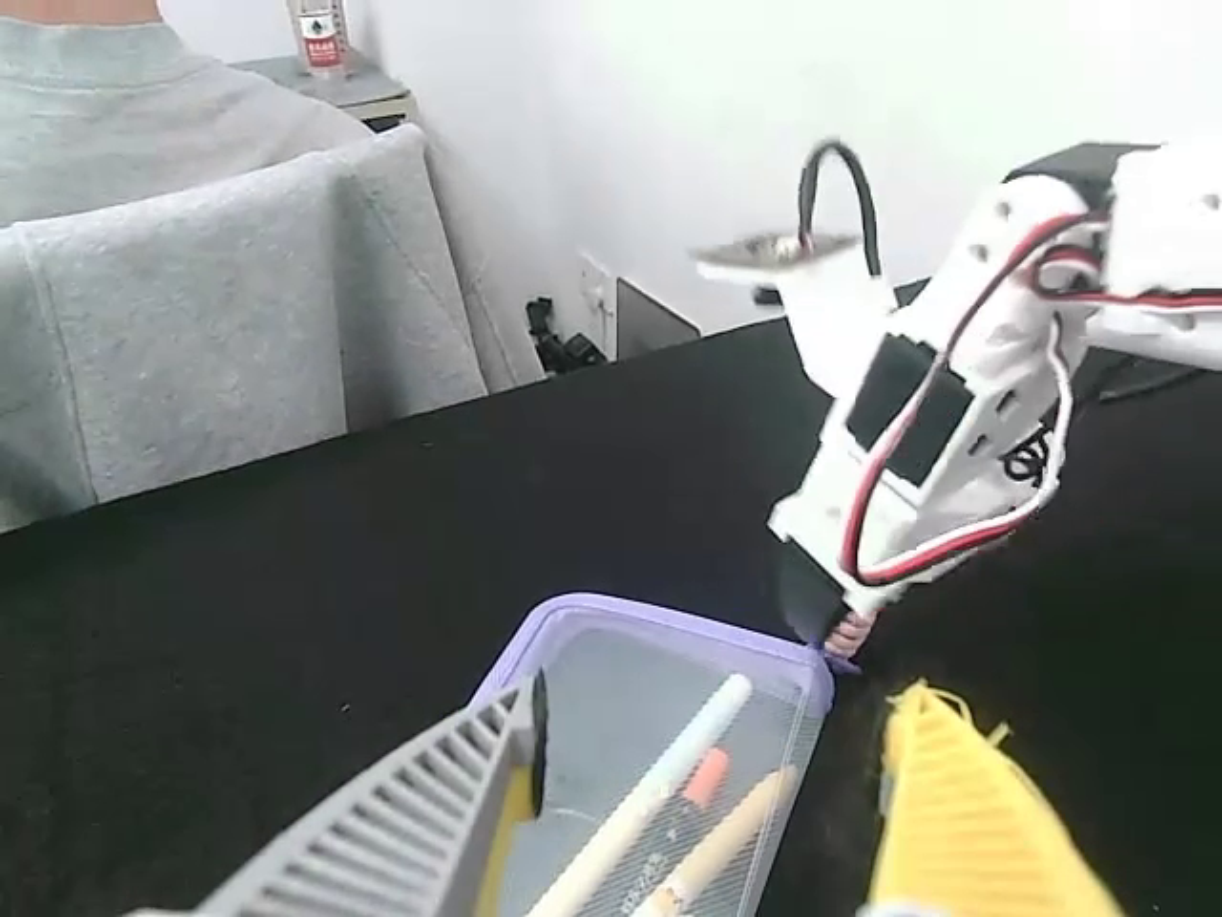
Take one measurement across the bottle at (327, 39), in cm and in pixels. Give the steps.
True span ≈ 9.8 cm
Edge pixels: (296, 39), (348, 39)
Span in pixels = 348 - 296 = 52 px
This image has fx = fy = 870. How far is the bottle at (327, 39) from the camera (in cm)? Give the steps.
Distance from the camera = focal length * true span / span in pixels = 870 * 9.8 / 52 = 164.0 cm
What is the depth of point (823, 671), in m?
0.35
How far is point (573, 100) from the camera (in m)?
1.81
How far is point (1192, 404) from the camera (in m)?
0.47
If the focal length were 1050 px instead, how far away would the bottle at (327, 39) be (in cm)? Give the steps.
Distance from the camera = focal length * true span / span in pixels = 1050 * 9.8 / 52 = 197.9 cm
